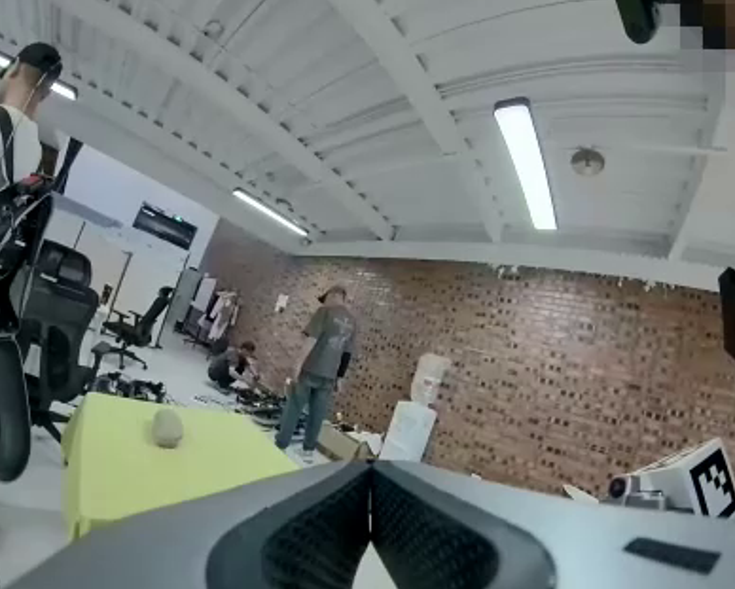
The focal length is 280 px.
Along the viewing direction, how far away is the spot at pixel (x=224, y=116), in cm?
About 254.3 centimetres.
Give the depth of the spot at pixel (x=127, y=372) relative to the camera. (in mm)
Approximately 2611 millimetres.
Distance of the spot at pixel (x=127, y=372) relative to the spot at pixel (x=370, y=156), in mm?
Estimated: 3524 millimetres.
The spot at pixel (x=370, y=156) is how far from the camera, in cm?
262.2 centimetres from the camera.
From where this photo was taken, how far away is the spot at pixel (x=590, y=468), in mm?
It's about 1652 millimetres away.
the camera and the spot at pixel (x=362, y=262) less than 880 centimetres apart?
Yes
